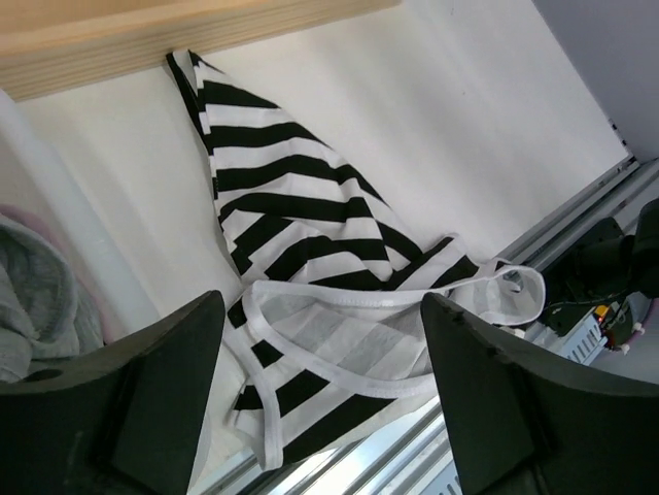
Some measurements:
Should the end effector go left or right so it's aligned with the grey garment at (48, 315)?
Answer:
left
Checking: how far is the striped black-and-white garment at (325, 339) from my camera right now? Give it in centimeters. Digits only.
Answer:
30.4
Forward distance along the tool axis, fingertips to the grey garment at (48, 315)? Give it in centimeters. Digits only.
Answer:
1.9
